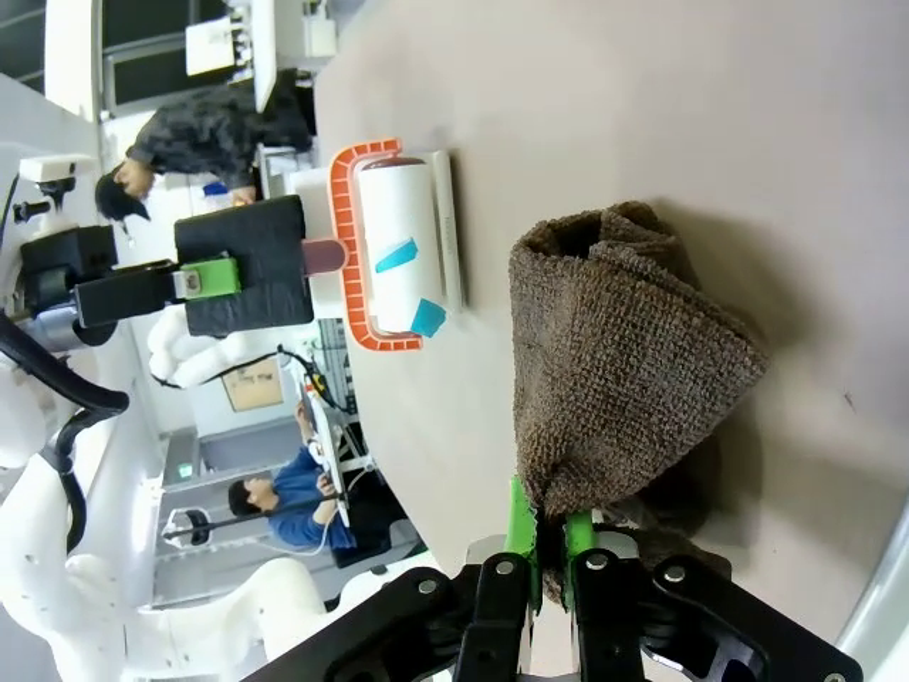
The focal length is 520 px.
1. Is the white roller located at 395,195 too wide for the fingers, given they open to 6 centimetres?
no
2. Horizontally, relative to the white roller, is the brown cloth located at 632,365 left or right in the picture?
right
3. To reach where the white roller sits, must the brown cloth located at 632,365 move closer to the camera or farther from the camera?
farther
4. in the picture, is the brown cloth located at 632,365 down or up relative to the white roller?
down
